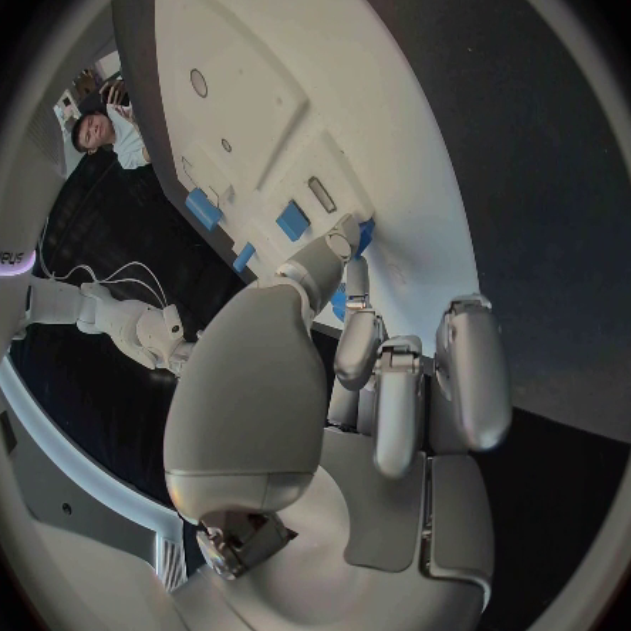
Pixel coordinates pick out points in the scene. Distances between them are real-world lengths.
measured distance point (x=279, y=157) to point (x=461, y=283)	15.0cm.
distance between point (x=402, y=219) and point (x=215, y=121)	16.5cm.
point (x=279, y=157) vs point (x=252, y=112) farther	Point (x=279, y=157).
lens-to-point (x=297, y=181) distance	12.4cm.
